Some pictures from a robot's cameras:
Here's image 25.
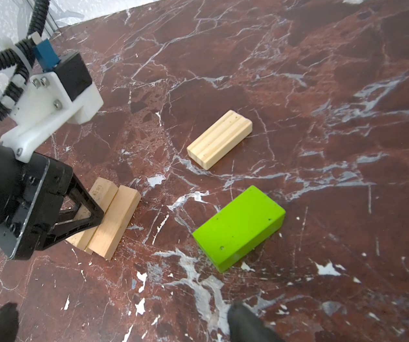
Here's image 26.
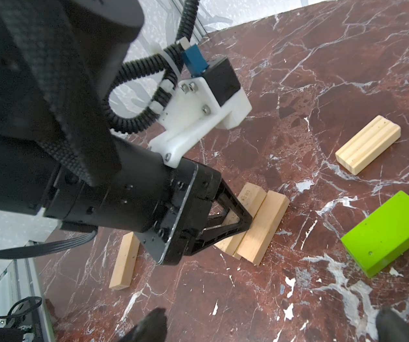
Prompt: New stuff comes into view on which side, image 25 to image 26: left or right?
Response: Left.

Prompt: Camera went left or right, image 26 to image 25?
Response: Right.

